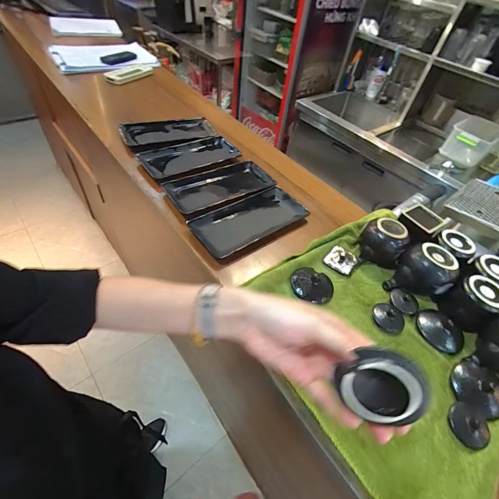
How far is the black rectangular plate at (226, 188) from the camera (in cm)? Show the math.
Opposite edges: (171, 202), (269, 175)
Actual span ~ 19.9 cm
Span in the image = sqrt((269 - 171)**2 + (202 - 175)**2) = 102 px
Focal length ~ 280 px
Depth = focal length * actual span / span in the image = 280 * 19.9 / 102 = 54.6 cm
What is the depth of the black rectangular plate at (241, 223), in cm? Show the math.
Opposite edges: (200, 243), (293, 198)
Actual span ~ 18.3 cm
Span in the image = sqrt((293 - 200)**2 + (243 - 198)**2) = 103 px
Depth = focal length * actual span / span in the image = 280 * 18.3 / 103 = 49.7 cm
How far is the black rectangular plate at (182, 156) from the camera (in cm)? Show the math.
Opposite edges: (144, 169), (236, 148)
Actual span ~ 20.2 cm
Span in the image = sqrt((236 - 144)**2 + (169 - 148)**2) = 94 px
Depth = focal length * actual span / span in the image = 280 * 20.2 / 94 = 60.2 cm
